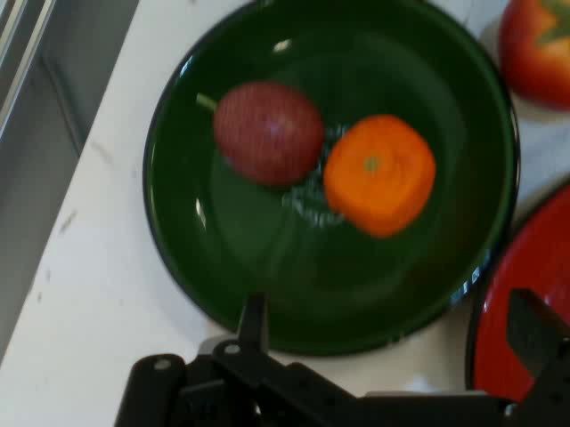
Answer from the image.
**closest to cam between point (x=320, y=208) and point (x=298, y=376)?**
That would be point (x=298, y=376).

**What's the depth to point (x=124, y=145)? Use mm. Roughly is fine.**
Maybe 384mm.

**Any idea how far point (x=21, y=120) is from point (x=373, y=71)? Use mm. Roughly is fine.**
Straight line: 415mm.

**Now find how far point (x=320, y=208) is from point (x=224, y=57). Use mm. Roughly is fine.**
The distance is about 116mm.

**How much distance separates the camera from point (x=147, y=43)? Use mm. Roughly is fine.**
Its depth is about 394mm.

